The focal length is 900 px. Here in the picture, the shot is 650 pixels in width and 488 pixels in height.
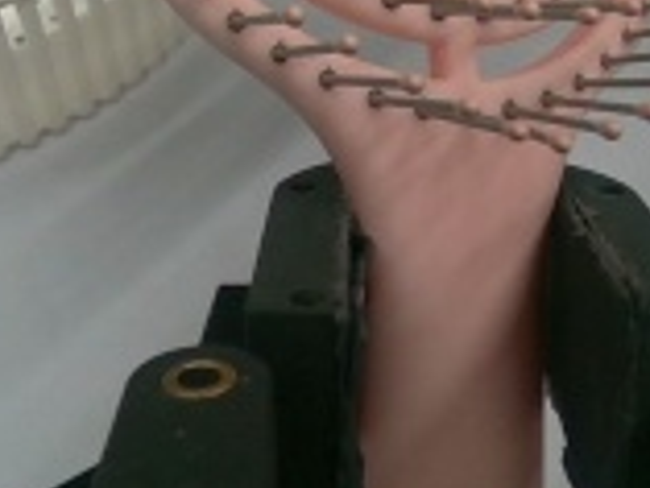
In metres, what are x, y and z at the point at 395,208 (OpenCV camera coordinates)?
(0.007, -0.004, 0.090)

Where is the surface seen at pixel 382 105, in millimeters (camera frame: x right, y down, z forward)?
(6, -14, 88)

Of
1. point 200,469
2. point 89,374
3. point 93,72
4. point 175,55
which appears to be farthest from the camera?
point 175,55

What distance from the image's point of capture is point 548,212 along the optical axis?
0.09 m

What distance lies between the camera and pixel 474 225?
3.54 inches

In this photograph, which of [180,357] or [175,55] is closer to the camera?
[180,357]

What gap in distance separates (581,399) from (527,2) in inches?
1.50

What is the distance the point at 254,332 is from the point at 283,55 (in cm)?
2.7

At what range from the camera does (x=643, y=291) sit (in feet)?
0.25

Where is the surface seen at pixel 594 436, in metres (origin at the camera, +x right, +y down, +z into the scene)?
(0.024, 0.017, 0.081)

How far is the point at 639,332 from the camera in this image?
7.3 centimetres

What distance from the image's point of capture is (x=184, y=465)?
0.209 feet

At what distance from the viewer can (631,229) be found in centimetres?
8.7

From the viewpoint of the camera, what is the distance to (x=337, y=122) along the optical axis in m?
0.09

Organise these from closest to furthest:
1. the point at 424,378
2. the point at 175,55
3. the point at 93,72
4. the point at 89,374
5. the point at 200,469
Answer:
the point at 200,469 → the point at 424,378 → the point at 89,374 → the point at 93,72 → the point at 175,55

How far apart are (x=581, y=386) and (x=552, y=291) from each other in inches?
0.48

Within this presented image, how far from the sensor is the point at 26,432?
17.7 centimetres

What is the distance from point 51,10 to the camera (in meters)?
0.19

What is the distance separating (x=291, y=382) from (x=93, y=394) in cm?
11.4

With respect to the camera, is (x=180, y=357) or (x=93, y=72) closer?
(x=180, y=357)
